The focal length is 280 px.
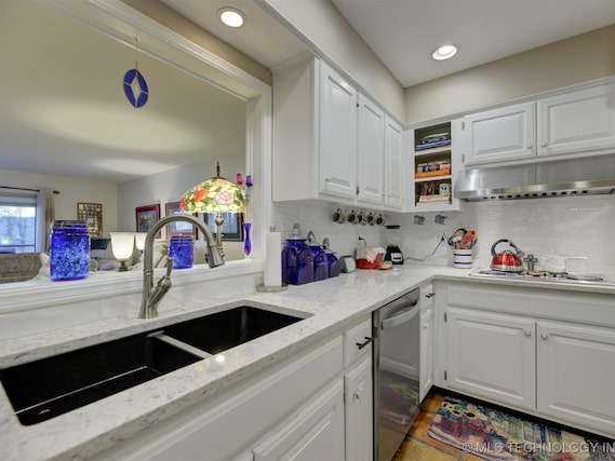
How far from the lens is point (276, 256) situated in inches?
59.3

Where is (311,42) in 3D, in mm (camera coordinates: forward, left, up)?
(1453, -24, 967)

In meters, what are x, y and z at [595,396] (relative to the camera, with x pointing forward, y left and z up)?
(1.55, -1.63, -0.94)

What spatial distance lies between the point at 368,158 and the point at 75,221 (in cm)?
164

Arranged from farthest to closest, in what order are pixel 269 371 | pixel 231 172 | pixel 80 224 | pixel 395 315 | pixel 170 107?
pixel 231 172 → pixel 170 107 → pixel 395 315 → pixel 80 224 → pixel 269 371

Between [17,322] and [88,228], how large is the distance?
13.5 inches

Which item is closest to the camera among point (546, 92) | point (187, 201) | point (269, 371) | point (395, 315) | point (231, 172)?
point (269, 371)

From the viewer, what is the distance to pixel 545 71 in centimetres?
199

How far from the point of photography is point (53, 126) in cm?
284

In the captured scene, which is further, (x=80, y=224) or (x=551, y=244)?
(x=551, y=244)

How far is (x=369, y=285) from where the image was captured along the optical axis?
5.32 feet

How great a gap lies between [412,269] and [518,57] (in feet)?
5.92

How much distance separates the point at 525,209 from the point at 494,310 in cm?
95

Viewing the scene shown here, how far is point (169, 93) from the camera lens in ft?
7.73

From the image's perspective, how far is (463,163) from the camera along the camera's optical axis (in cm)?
228

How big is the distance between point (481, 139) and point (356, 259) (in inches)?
54.2

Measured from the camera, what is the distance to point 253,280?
156 centimetres

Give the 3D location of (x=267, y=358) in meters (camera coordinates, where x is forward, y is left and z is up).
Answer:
(0.73, 0.10, -0.33)

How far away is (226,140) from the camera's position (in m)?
3.05

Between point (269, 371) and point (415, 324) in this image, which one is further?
point (415, 324)

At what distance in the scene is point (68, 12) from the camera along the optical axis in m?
1.03

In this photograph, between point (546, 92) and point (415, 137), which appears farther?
point (415, 137)

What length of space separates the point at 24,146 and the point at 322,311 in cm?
382
